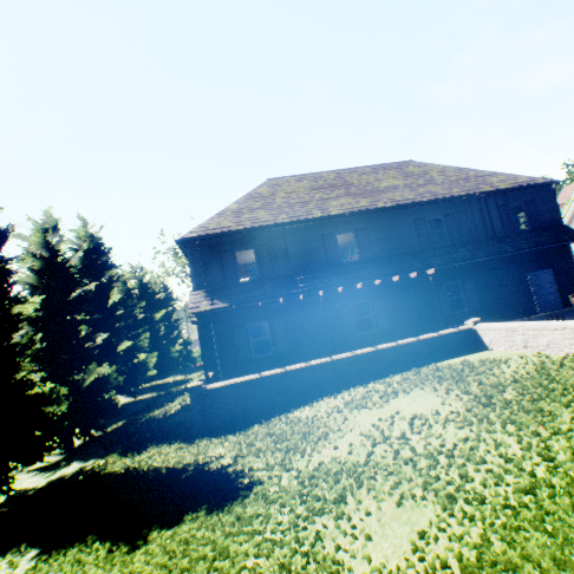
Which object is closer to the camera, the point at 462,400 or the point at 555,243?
the point at 462,400

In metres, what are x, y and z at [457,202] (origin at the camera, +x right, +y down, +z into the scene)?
(9.21, -4.57, 19.60)

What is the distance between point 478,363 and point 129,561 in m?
9.62

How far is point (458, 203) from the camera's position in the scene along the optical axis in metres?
19.6

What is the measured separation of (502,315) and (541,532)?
16268 mm

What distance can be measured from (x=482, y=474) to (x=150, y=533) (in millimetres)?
5536

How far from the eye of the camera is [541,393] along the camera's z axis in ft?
24.2

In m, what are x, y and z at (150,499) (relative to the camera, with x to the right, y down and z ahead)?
(-2.93, 4.56, 8.71)

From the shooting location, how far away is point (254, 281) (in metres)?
17.8

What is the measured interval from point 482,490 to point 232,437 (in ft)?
25.2

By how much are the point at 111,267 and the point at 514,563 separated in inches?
1006

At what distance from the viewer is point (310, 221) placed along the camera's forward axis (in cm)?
1811

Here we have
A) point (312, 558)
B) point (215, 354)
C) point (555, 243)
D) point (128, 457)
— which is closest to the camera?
point (312, 558)

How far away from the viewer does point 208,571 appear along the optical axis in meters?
5.18

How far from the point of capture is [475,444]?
5.97 m

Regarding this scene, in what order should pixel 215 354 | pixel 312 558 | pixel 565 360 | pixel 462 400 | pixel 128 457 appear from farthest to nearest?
1. pixel 215 354
2. pixel 128 457
3. pixel 565 360
4. pixel 462 400
5. pixel 312 558

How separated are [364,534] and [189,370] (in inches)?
1107

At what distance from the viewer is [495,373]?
9.56m

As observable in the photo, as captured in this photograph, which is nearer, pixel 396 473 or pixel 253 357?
pixel 396 473

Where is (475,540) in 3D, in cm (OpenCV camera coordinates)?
(190, 253, 389)

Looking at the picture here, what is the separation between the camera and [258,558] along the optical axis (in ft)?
16.6

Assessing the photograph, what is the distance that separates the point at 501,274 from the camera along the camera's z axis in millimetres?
19419

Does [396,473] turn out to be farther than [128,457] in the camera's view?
No
